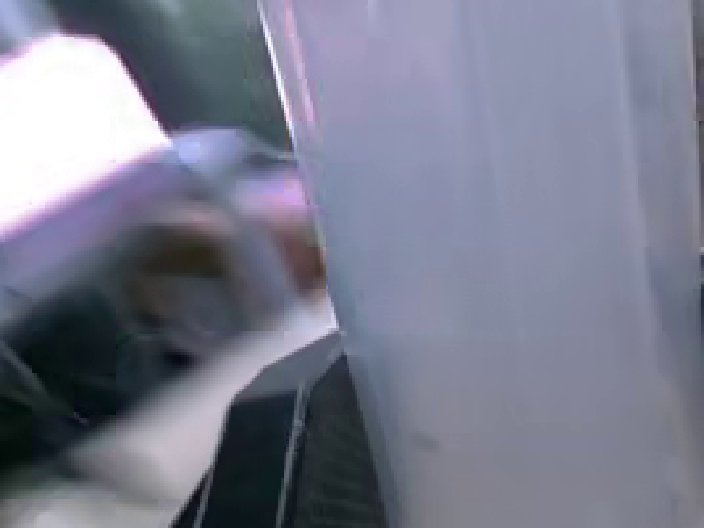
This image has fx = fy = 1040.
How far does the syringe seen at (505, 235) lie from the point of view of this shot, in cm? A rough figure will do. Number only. 8
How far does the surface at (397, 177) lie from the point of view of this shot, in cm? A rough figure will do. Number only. 8
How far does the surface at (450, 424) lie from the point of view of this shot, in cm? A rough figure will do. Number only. 9
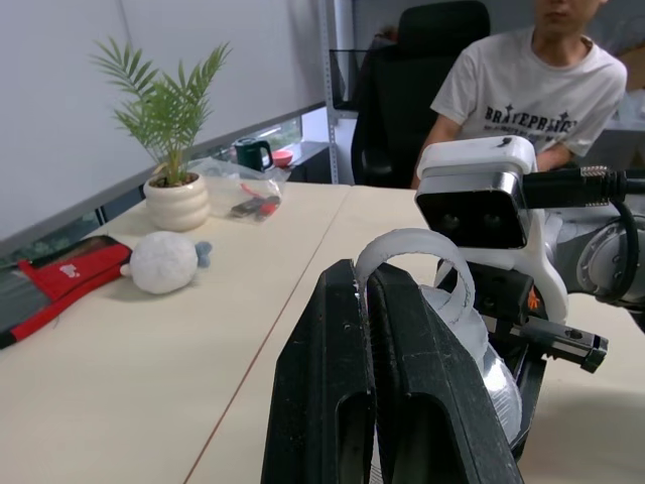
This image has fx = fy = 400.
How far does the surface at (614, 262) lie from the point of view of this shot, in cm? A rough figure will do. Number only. 23
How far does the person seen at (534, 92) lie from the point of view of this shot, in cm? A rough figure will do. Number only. 105
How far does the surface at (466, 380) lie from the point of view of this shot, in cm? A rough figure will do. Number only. 6
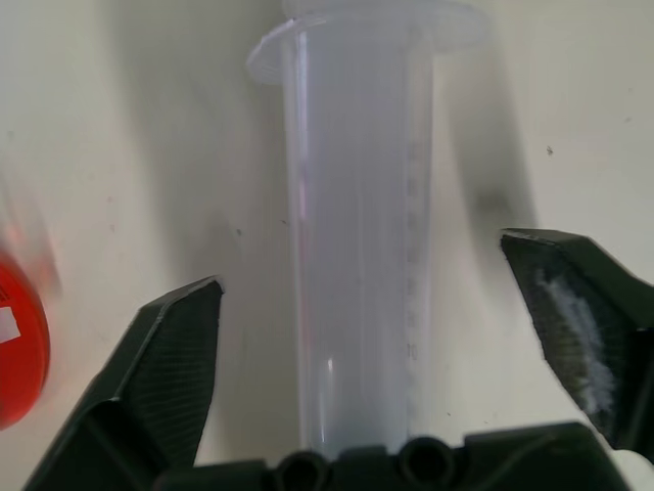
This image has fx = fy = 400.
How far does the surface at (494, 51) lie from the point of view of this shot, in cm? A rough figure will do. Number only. 11
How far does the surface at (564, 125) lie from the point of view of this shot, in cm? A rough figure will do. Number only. 11
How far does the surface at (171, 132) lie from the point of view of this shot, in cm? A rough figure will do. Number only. 13
